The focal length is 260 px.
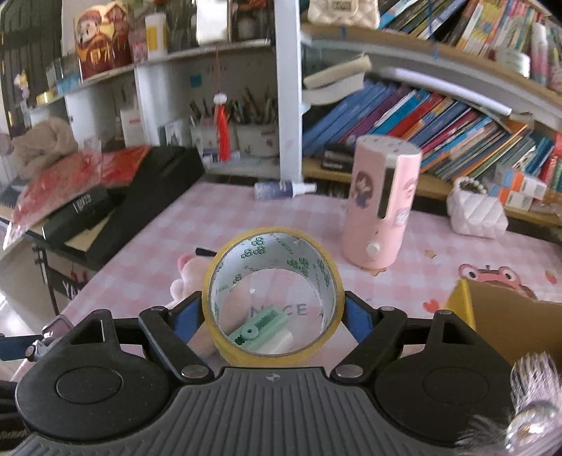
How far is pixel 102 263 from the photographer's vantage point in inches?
14.22

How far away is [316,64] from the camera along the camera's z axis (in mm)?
574

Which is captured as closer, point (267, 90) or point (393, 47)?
point (393, 47)

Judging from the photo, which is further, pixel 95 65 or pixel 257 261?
pixel 95 65

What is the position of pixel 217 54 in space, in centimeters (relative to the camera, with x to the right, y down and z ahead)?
(-16.2, -54.9, 65.8)

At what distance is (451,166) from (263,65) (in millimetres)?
559

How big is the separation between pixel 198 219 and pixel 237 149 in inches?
11.84

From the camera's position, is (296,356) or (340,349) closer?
(296,356)

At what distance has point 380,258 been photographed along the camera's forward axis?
1.054 ft

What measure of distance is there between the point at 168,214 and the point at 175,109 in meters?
0.430

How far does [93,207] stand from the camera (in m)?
0.405

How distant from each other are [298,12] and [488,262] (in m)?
0.529

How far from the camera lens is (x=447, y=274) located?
0.318 m

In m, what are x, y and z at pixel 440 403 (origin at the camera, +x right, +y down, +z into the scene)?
(0.038, 0.038, 0.040)

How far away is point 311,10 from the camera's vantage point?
12.75 inches

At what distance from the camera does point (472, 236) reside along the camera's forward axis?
1.264ft

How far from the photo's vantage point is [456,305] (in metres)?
0.155

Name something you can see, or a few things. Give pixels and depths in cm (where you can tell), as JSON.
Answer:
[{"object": "white quilted bag", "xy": [477, 210], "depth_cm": 36.4}, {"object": "yellow tape roll", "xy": [242, 354], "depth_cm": 10.5}, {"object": "pink cylindrical holder", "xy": [383, 207], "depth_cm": 27.7}, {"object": "spray bottle", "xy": [281, 189], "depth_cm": 48.2}, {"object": "yellow cardboard box", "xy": [505, 316]}]
